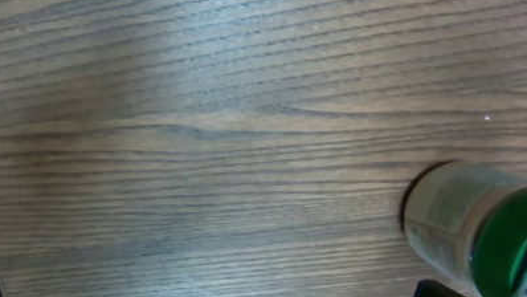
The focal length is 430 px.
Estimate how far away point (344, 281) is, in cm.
27.1
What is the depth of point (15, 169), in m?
0.235
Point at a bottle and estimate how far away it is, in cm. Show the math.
Pixel: (477, 212)
Edge pixels: (441, 271), (509, 175)
Apparent size = √((509 − 441)² + (271 − 175)²) = 118 px
True size ≈ 6.1 cm
Depth = focal length × true size / apparent size = 430 × 6.1 / 118 = 22.2 cm
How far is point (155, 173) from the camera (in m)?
0.244
